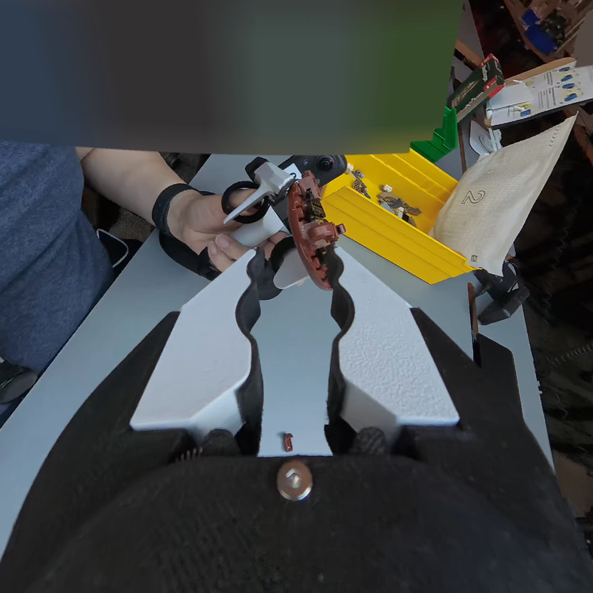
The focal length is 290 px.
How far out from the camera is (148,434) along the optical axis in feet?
0.209

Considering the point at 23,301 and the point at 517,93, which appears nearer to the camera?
the point at 23,301

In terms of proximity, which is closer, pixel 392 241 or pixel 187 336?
pixel 187 336

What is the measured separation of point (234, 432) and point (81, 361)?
304mm

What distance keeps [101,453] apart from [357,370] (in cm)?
5.7

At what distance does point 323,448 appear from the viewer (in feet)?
1.232

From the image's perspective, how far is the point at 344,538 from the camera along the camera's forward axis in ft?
0.152

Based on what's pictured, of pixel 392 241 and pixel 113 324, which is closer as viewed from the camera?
pixel 113 324

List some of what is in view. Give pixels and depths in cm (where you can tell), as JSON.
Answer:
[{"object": "yellow bin", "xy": [397, 231], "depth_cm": 47.9}, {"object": "paper bag", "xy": [499, 212], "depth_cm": 46.1}, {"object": "green bin", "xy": [442, 136]}, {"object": "grey table", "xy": [176, 284], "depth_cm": 37.2}]

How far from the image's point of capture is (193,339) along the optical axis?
0.085m

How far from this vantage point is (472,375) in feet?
0.242

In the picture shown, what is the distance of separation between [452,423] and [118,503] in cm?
6.4

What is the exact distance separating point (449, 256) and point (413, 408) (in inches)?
19.49

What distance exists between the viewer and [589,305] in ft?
6.934

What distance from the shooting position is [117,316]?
33.2 cm

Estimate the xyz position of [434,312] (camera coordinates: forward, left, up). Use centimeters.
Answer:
(55.9, -26.3, -2.7)

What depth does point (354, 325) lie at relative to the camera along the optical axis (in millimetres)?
89

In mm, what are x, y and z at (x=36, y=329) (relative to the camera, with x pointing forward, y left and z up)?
(277, 238, -28)
